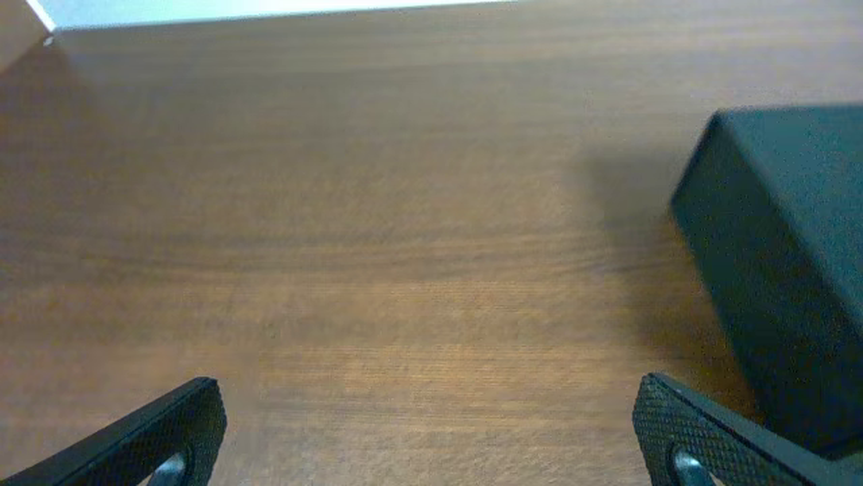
**Question:** Quick one: lateral offset from the jaws to the dark green container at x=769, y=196? In metres, please. Just the number. Use signs: + is left.
**Answer:** -0.172

**Question:** How much further along its pointing direction must the tool tip go to reach the level of the dark green container? In metres, please. Just the number.
**Answer:** 0.139

